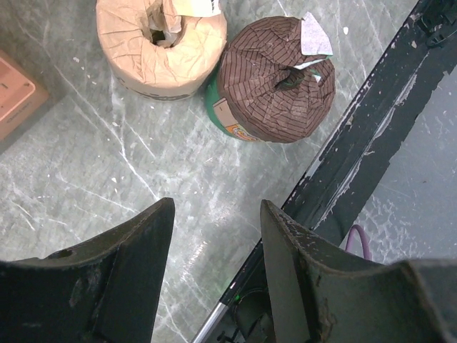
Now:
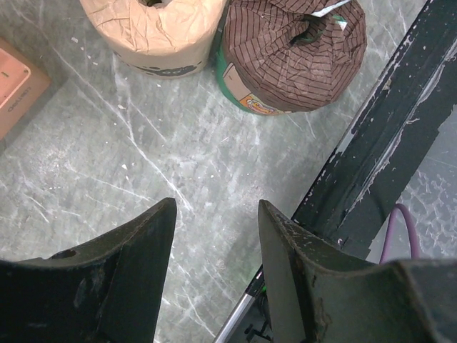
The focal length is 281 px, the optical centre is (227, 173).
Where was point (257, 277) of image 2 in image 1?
[231, 287]
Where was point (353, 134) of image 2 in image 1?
[320, 161]
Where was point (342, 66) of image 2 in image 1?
[315, 109]
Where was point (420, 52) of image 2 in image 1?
[376, 96]
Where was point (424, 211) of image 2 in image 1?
[376, 231]
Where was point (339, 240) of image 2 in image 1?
hidden
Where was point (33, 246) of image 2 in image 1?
[15, 253]
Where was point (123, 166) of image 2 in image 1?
[113, 179]
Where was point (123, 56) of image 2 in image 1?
[126, 82]
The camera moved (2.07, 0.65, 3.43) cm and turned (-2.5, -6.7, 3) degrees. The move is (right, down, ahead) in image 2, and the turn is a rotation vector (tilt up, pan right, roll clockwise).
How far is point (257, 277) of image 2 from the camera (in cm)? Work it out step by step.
Same point in image 1: (231, 287)
Lens distortion: small
Without the rotation = (231, 287) rotated by (2.5, 6.7, -3) degrees = (269, 273)
Disparity in x = 269 - 257 = 12 px
Pixels from centre = 269 - 227 = 42 px
Depth = (focal length * move right - pixels from centre * move ahead) / disparity = (281 * 2.07 - 42 * 3.43) / 12 = (581.67 - 144.06) / 12 = 437.61 / 12 = 36.5 cm
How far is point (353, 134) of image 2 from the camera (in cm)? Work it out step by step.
Same point in image 1: (320, 161)
Lens distortion: small
Without the rotation = (320, 161) rotated by (2.5, 6.7, -3) degrees = (357, 142)
Disparity in y = 142 - 134 = 8 px, too small to triangulate
Estimated depth: about 36.5 cm
